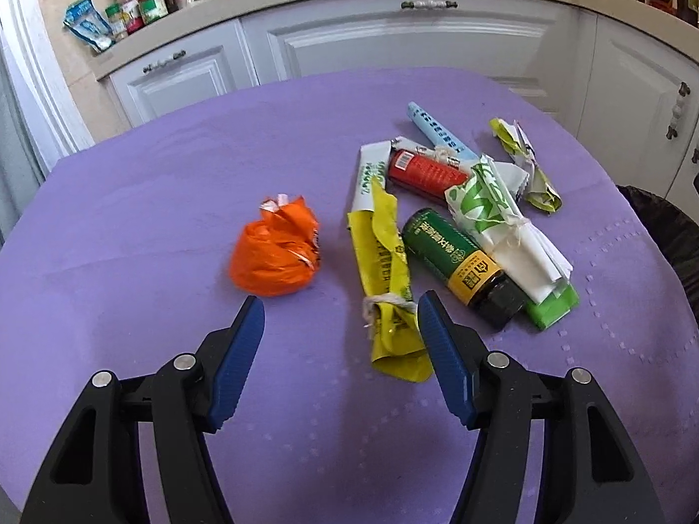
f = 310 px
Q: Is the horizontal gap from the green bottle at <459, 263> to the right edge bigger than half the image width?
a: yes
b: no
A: b: no
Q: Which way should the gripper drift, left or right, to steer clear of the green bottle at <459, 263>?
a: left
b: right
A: a: left
